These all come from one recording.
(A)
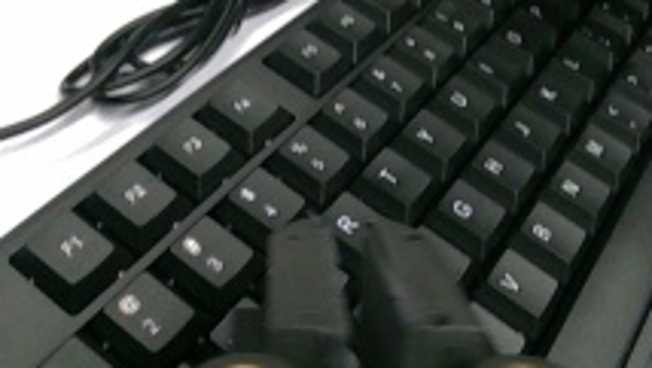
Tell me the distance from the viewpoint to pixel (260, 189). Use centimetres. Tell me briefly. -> 15.3 cm.
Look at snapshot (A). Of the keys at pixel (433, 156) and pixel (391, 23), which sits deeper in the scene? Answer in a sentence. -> That would be pixel (391, 23).
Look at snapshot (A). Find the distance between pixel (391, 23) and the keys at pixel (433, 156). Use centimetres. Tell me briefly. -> About 5.3 cm.
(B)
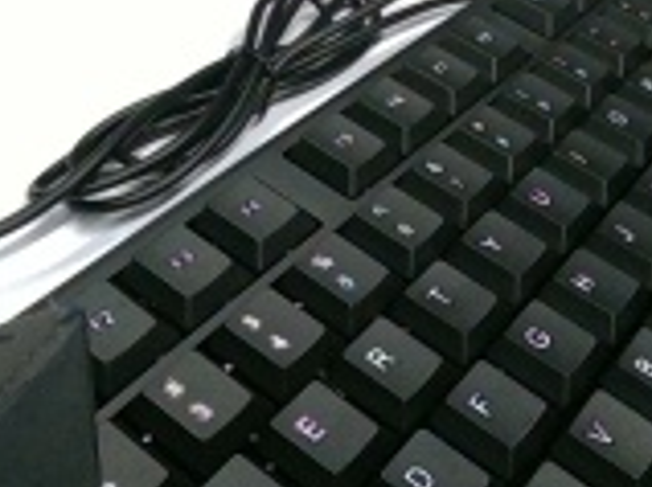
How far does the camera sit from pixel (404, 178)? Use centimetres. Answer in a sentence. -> Its depth is about 19.0 cm.
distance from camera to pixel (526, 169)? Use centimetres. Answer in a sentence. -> I'd say 20.2 cm.
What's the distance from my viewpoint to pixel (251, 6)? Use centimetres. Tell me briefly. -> Somewhere near 26.7 cm.
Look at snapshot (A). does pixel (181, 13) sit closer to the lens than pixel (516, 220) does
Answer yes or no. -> No
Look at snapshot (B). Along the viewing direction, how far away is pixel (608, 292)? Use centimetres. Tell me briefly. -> Estimated at 17.3 cm.
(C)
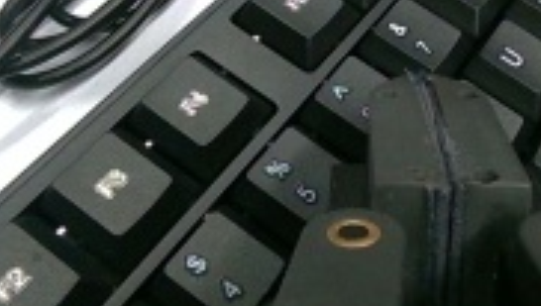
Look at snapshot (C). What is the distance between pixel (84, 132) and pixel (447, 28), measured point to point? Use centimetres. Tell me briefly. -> Close to 6.9 cm.
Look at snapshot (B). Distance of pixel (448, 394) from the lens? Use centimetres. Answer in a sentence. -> The depth is 15.2 cm.
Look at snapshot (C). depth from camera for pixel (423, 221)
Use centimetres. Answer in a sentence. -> Its depth is about 7.2 cm.
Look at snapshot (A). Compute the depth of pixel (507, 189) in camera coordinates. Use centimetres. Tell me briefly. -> 17.2 cm.
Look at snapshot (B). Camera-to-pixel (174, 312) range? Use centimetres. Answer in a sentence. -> Pixel (174, 312) sits about 16.0 cm away.
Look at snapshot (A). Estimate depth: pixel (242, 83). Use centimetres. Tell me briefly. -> Close to 17.3 cm.
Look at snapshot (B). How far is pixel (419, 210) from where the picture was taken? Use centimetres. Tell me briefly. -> Close to 18.1 cm.
